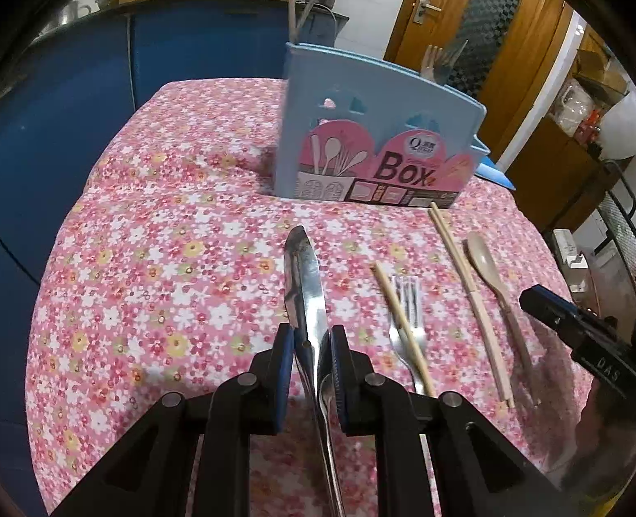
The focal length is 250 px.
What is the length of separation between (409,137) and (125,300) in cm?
21.1

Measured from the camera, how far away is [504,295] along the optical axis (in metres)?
0.17

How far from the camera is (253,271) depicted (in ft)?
0.47

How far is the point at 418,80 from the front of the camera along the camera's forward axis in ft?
0.39

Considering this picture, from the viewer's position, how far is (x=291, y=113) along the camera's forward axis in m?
0.14

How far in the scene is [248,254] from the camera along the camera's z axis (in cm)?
15.0

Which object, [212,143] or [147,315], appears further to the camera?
[212,143]

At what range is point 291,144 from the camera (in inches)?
6.26

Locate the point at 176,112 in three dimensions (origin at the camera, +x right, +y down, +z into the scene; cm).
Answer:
(-17.9, -18.9, 24.5)

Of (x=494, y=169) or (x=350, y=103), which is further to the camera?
(x=494, y=169)

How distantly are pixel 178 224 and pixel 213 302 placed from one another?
6.5cm

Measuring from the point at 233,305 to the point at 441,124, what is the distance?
18.3 centimetres

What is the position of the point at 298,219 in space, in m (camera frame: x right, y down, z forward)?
(-0.014, -0.027, 0.173)

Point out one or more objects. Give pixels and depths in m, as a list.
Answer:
- steel table knife (303,282): 0.133 m

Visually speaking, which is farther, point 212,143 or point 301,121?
point 212,143

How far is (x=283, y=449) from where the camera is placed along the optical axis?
0.09 metres

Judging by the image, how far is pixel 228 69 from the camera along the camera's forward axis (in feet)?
1.79

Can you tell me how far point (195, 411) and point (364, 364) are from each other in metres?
0.06
